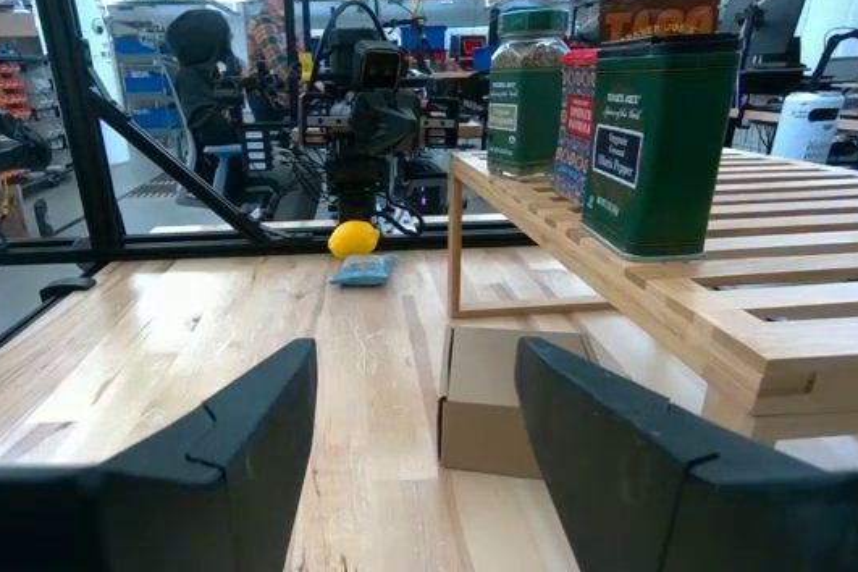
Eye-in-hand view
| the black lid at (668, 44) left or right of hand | right |
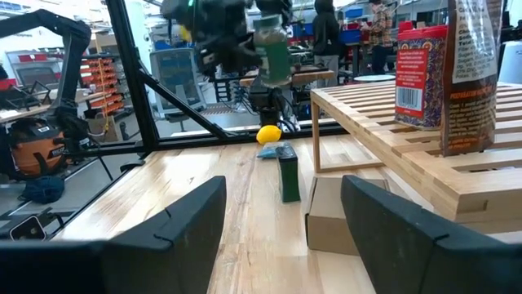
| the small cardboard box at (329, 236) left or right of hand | right |
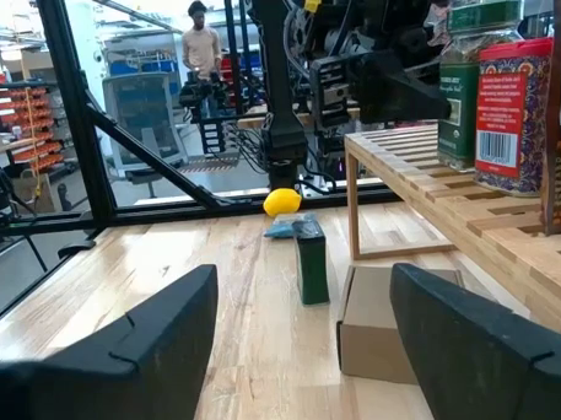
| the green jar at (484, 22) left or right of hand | right |
